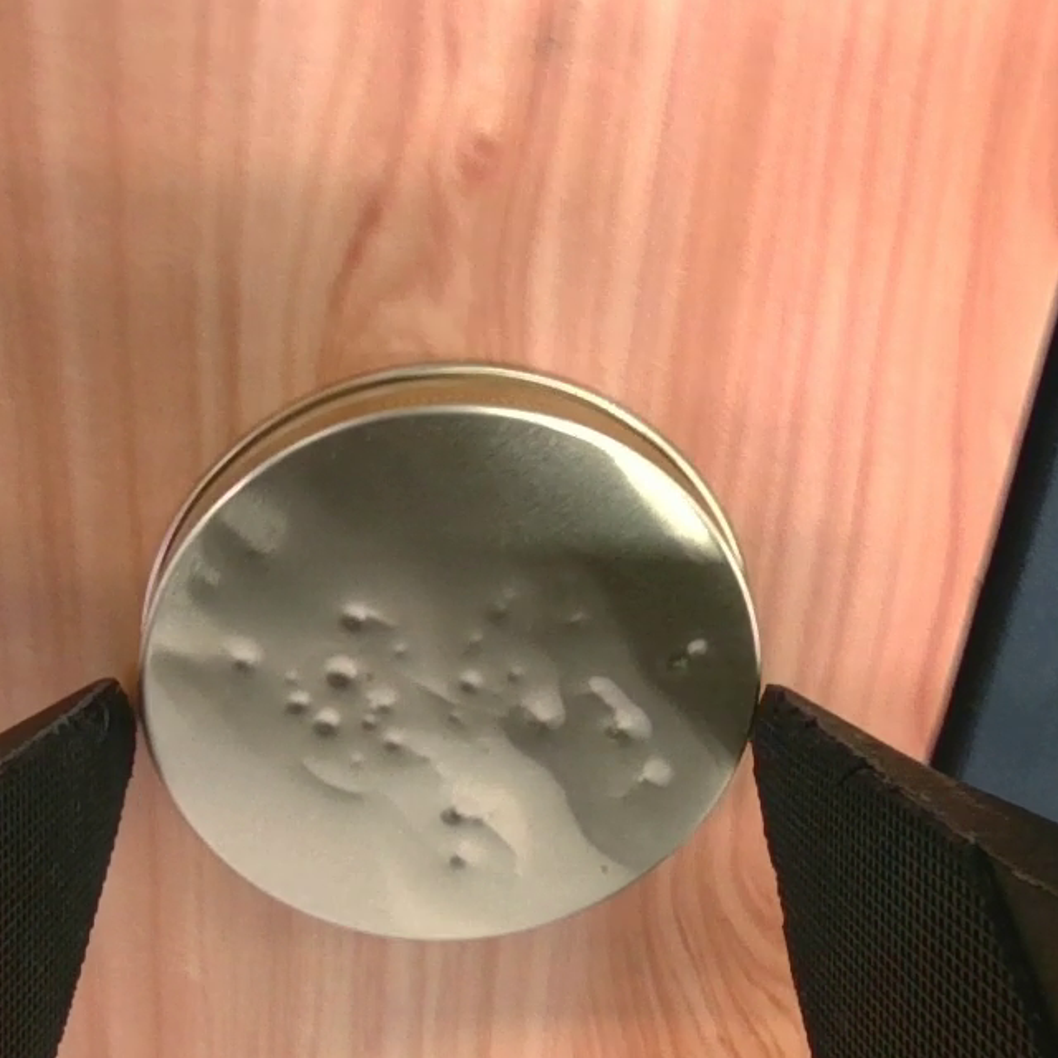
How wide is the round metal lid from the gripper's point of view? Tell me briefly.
Edge to edge, the round metal lid spans 80 millimetres.
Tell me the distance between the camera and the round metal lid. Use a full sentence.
Looking through the camera, the round metal lid is about 138 millimetres away.
